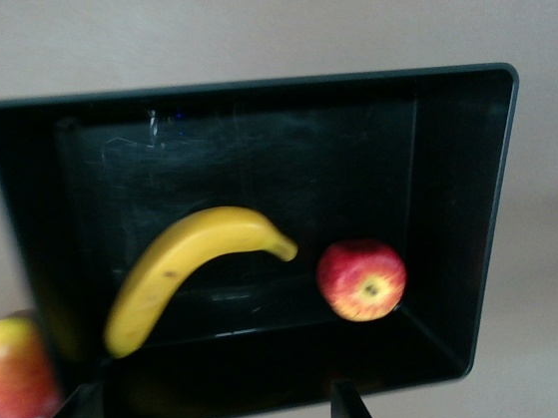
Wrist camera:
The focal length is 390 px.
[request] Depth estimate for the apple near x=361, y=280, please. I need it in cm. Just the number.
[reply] 31.2
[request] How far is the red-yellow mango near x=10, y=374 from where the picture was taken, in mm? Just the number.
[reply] 311
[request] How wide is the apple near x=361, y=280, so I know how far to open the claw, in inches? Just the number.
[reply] 2.9
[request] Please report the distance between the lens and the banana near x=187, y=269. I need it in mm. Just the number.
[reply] 313
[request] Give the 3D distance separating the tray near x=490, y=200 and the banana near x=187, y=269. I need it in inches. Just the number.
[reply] 9.1
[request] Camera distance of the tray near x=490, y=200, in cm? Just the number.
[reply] 27.5
